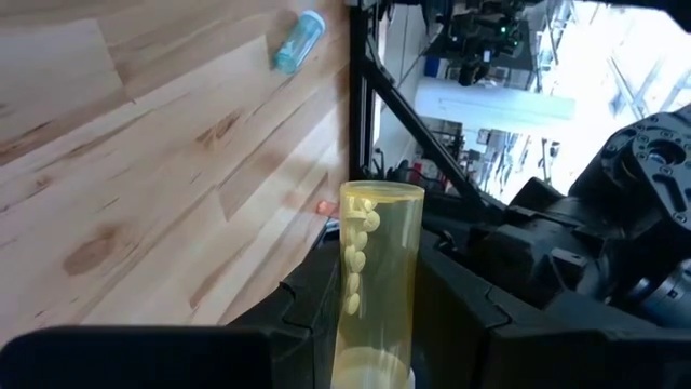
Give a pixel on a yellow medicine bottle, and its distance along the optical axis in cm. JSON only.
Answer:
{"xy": [378, 271], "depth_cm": 9.2}

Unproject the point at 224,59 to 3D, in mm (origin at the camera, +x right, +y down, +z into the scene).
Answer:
(-91, -101, 255)

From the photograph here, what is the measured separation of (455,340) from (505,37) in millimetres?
1677

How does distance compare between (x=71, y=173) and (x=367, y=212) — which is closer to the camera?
(x=367, y=212)

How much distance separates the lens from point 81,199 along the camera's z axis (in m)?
0.180

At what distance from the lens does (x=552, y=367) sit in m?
0.045

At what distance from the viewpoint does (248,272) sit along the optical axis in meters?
0.367

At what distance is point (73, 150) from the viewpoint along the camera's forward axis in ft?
0.561

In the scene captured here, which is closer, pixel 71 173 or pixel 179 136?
pixel 71 173

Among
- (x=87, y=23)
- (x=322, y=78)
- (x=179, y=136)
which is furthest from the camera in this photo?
(x=322, y=78)

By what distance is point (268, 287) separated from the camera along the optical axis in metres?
0.418

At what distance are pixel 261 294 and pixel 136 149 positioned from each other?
248 millimetres

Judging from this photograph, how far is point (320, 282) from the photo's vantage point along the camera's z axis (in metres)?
0.075

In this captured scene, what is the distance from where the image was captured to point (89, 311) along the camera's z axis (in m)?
0.200

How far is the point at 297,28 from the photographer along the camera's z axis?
1.066 feet

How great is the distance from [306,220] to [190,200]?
232mm

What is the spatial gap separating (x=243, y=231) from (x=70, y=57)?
203mm

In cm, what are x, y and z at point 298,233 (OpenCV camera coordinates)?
(-6.5, 4.9, 46.6)
